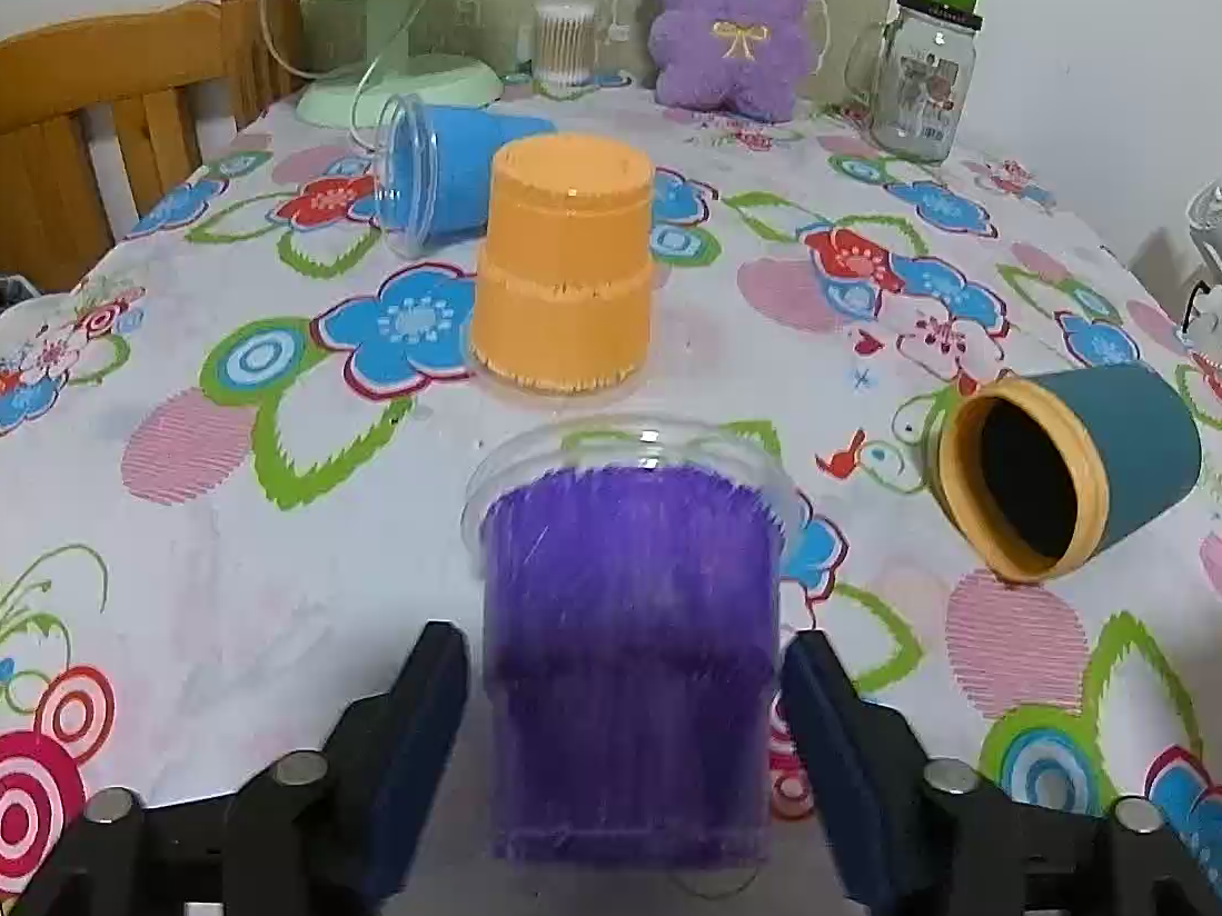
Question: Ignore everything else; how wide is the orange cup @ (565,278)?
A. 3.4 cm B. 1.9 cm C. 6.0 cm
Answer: C. 6.0 cm

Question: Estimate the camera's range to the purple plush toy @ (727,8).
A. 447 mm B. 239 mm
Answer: A. 447 mm

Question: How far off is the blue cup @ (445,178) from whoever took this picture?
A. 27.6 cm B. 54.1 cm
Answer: A. 27.6 cm

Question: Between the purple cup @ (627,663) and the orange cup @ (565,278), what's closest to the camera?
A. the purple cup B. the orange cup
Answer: A. the purple cup

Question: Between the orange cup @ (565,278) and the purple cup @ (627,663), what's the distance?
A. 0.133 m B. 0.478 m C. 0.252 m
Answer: A. 0.133 m

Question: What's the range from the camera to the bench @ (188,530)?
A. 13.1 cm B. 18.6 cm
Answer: B. 18.6 cm

